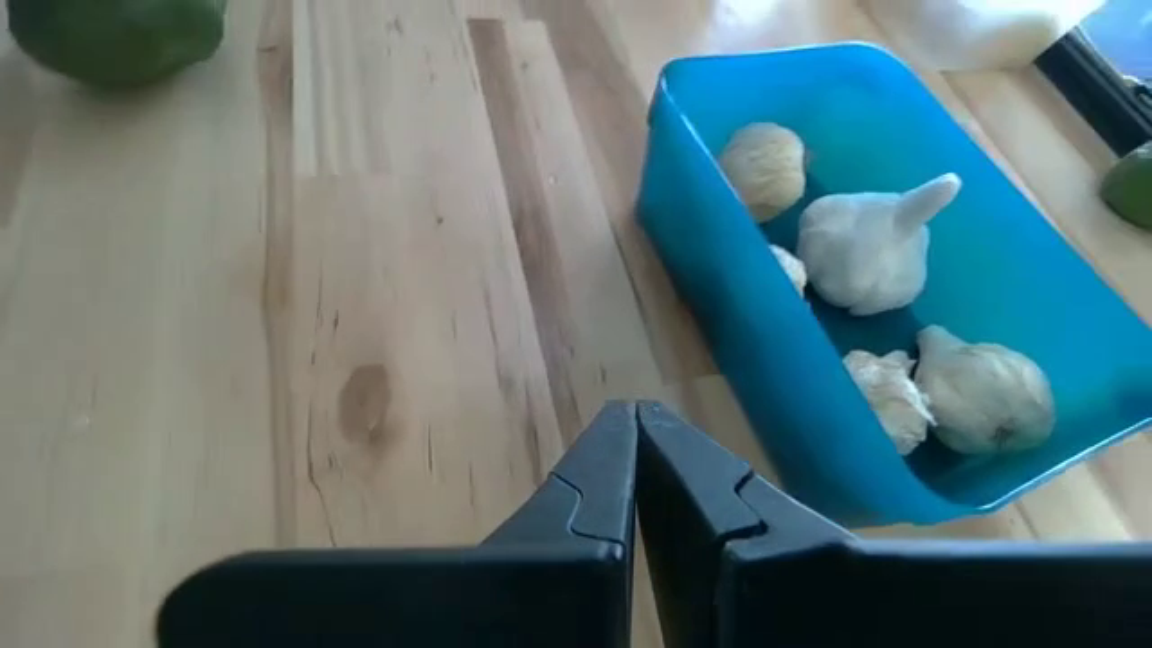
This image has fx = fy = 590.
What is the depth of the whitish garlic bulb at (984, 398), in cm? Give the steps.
Real size ≈ 4.0 cm
Opposite edges: (984, 344), (984, 452)
Apparent size = 452 - 344 = 108 px
Depth = focal length × real size / apparent size = 590 × 4.0 / 108 = 21.9 cm
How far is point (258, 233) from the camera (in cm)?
22.6
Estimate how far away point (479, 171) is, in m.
0.26
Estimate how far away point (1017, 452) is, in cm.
20.7
